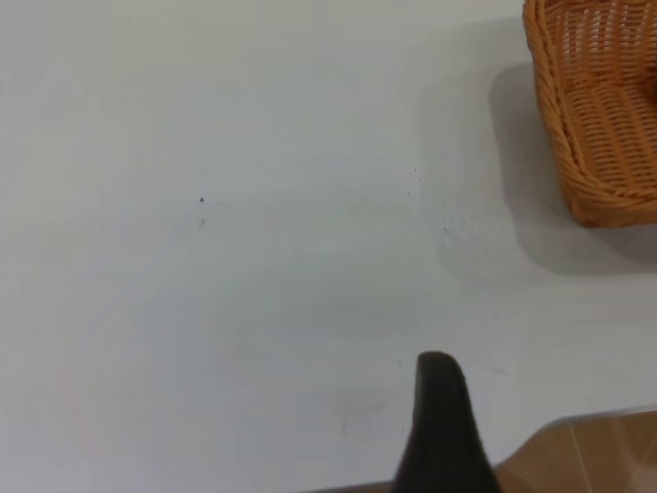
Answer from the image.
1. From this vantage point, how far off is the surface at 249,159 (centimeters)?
about 51.4cm
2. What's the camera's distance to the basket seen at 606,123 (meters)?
about 0.502m
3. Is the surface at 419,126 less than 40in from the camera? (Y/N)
Y
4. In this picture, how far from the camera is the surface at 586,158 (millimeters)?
about 488mm
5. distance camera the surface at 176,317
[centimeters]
about 45.4cm
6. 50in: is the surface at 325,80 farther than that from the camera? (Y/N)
N
